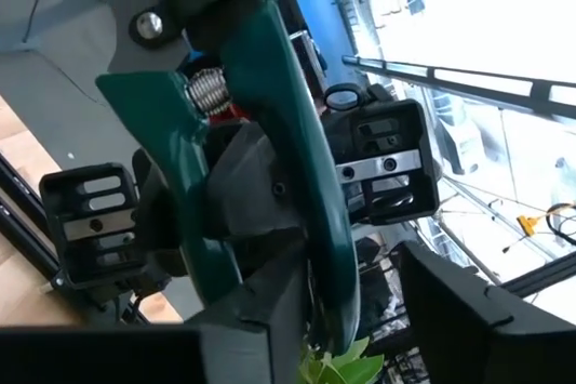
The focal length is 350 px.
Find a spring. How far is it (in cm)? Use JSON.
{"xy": [208, 92], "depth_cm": 8.6}
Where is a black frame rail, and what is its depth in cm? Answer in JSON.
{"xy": [534, 103], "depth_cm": 168.2}
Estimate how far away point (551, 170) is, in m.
2.992
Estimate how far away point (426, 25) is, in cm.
342.4
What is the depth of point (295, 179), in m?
0.093
